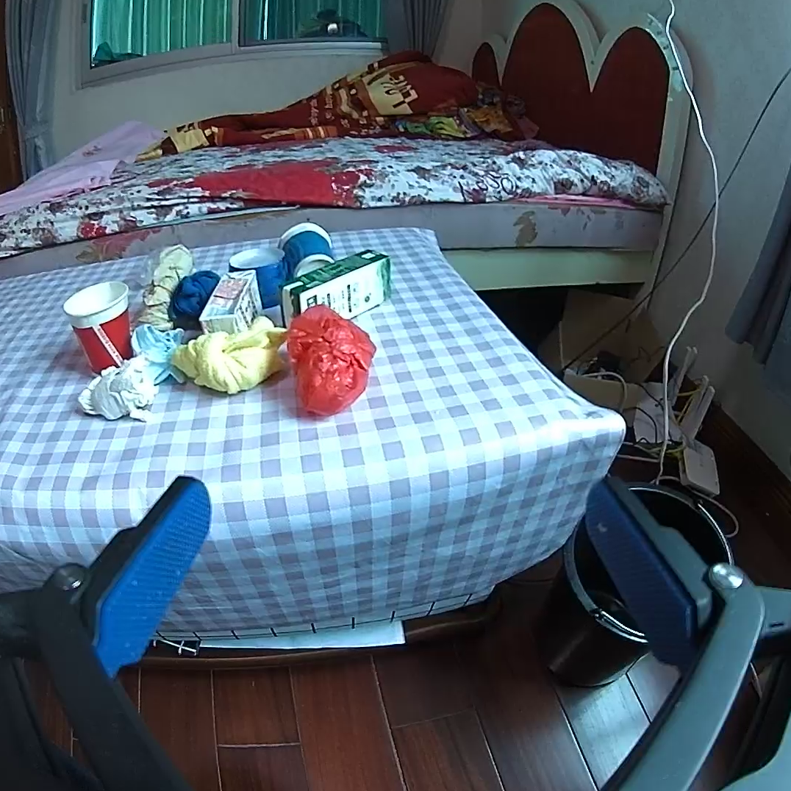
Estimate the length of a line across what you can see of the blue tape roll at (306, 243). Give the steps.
Actual span ≈ 5.8 cm
Edge pixels: (285, 254), (330, 240)
Span in pixels = √((330 - 285)² + (254 - 240)²) = 47 px
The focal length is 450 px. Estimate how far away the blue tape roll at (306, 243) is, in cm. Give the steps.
Depth = focal length × actual span / span in pixels = 450 × 5.8 / 47 = 55.5 cm
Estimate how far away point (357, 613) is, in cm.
41.1
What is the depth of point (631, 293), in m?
1.115
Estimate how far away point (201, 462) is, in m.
0.300
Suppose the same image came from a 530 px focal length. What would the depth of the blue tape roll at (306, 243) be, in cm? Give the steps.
Depth = focal length × actual span / span in pixels = 530 × 5.8 / 47 = 65.4 cm
